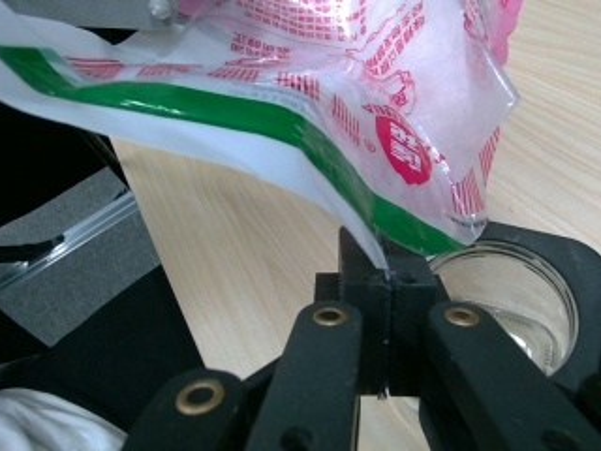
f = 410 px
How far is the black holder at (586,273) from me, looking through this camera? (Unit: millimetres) approximately 137 mm
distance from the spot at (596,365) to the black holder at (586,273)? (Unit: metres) approximately 0.033 m
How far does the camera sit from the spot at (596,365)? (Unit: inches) approximately 4.8 in
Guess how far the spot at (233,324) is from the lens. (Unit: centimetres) approximately 27.2 cm
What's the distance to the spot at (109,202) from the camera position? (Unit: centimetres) approximately 139.4 cm
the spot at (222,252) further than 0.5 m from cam no
